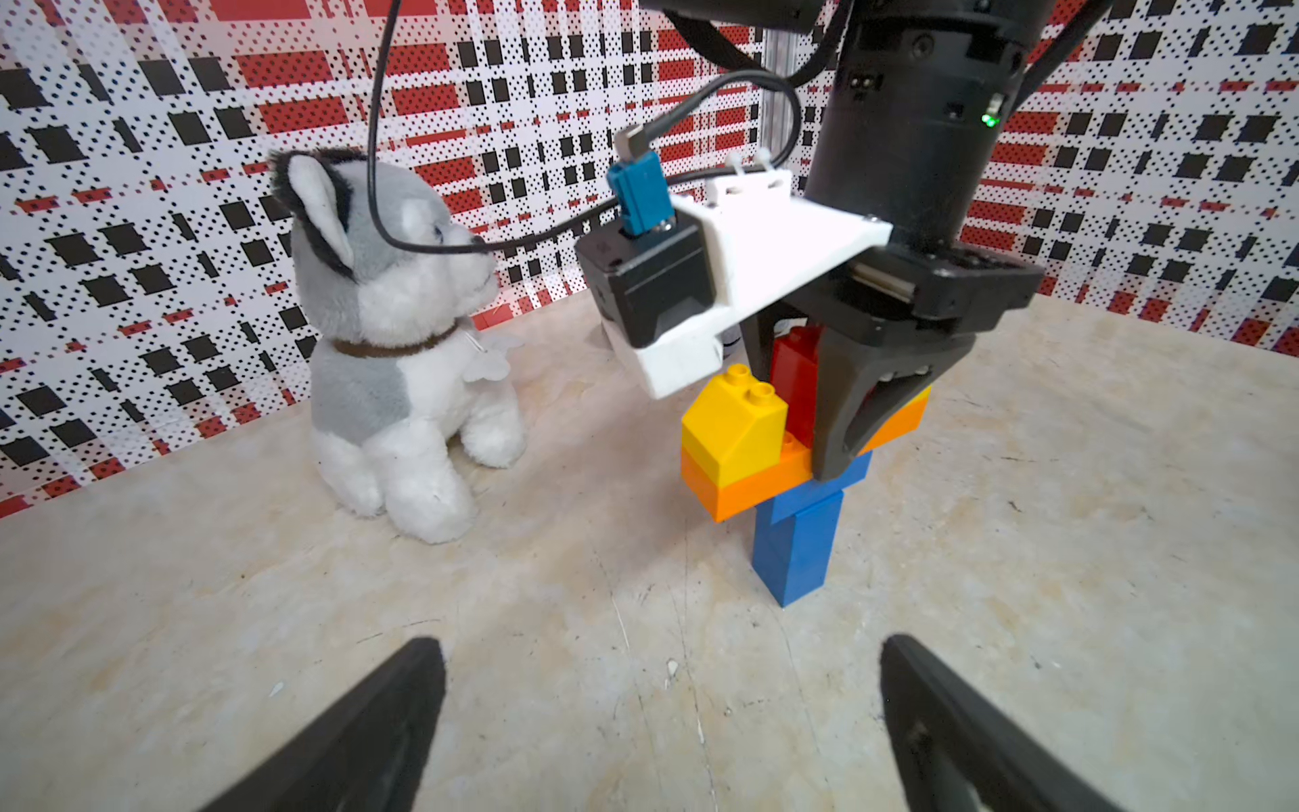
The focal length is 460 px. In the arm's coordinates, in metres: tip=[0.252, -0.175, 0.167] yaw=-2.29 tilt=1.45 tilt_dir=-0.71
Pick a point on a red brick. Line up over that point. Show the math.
Red brick: pixel (793, 386)
Where the gripper would land: below the picture
Error right in the picture ≈ 0.060 m
Error up in the picture ≈ 0.123 m
Picture right, in the arm's axes = (cos(yaw), sin(yaw)) = (cos(-2.29), sin(-2.29)) = (-0.659, -0.752)
Picture up, in the arm's axes = (-sin(yaw), cos(yaw)) = (0.752, -0.659)
Move = error right × picture right + error up × picture up = 0.060 × (-0.659, -0.752) + 0.123 × (0.752, -0.659) = (0.053, -0.126) m
Goal = tip + move = (0.252, -0.175) + (0.053, -0.126) = (0.305, -0.301) m
Length of the move = √(0.053² + (-0.126)²) = 0.137 m
Lined up before moving (within 0.02 m)? 0.137 ≥ 0.02, so no
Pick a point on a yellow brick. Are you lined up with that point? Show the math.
Yellow brick: pixel (735, 415)
Where the gripper would land: below the picture
Error right in the picture ≈ 0.030 m
Error up in the picture ≈ 0.098 m
Picture right, in the arm's axes = (cos(yaw), sin(yaw)) = (cos(-2.29), sin(-2.29)) = (-0.659, -0.752)
Picture up, in the arm's axes = (-sin(yaw), cos(yaw)) = (0.752, -0.659)
Move = error right × picture right + error up × picture up = 0.030 × (-0.659, -0.752) + 0.098 × (0.752, -0.659) = (0.054, -0.087) m
Goal = tip + move = (0.252, -0.175) + (0.054, -0.087) = (0.306, -0.262) m
Length of the move = √(0.054² + (-0.087)²) = 0.102 m
Lined up (within 0.02 m)? 0.102 ≥ 0.02, so no
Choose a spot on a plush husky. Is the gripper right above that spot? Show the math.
Plush husky: pixel (400, 352)
Where the gripper would land: below the picture
Error right in the picture ≈ -0.170 m
Error up in the picture ≈ 0.210 m
Picture right, in the arm's axes = (cos(yaw), sin(yaw)) = (cos(-2.29), sin(-2.29)) = (-0.659, -0.752)
Picture up, in the arm's axes = (-sin(yaw), cos(yaw)) = (0.752, -0.659)
Move = error right × picture right + error up × picture up = -0.170 × (-0.659, -0.752) + 0.210 × (0.752, -0.659) = (0.270, -0.011) m
Goal = tip + move = (0.252, -0.175) + (0.270, -0.011) = (0.522, -0.186) m
Length of the move = √(0.270² + (-0.011)²) = 0.270 m
Lined up (within 0.02 m)? 0.270 ≥ 0.02, so no
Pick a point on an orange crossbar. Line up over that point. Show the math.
Orange crossbar: pixel (744, 485)
Where the gripper would land: below the picture
Error right in the picture ≈ 0.033 m
Error up in the picture ≈ 0.090 m
Picture right, in the arm's axes = (cos(yaw), sin(yaw)) = (cos(-2.29), sin(-2.29)) = (-0.659, -0.752)
Picture up, in the arm's axes = (-sin(yaw), cos(yaw)) = (0.752, -0.659)
Move = error right × picture right + error up × picture up = 0.033 × (-0.659, -0.752) + 0.090 × (0.752, -0.659) = (0.046, -0.084) m
Goal = tip + move = (0.252, -0.175) + (0.046, -0.084) = (0.298, -0.259) m
Length of the move = √(0.046² + (-0.084)²) = 0.096 m
Lined up before moving (within 0.02 m)? 0.096 ≥ 0.02, so no
